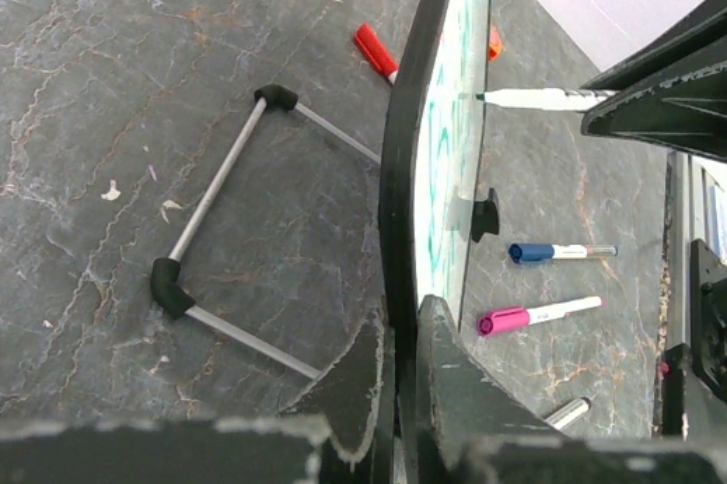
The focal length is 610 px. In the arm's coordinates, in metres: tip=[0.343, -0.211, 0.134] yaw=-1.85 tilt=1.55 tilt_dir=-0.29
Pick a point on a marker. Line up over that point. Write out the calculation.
Marker: pixel (509, 318)
Where the gripper would land: (219, 452)
Error right in the picture ≈ 0.160 m
Error up in the picture ≈ 0.113 m
Picture right, in the arm's axes = (cos(yaw), sin(yaw)) = (cos(-1.85), sin(-1.85)) = (-0.276, -0.961)
Picture up, in the arm's axes = (-sin(yaw), cos(yaw)) = (0.961, -0.276)
Move = error right × picture right + error up × picture up = 0.160 × (-0.276, -0.961) + 0.113 × (0.961, -0.276) = (0.064, -0.185) m
New position = tip + move = (0.343, -0.211) + (0.064, -0.185) = (0.407, -0.396) m
Length of the move = √(0.064² + (-0.185)²) = 0.196 m
Lined up already (within 0.02 m)? 0.196 ≥ 0.02, so no
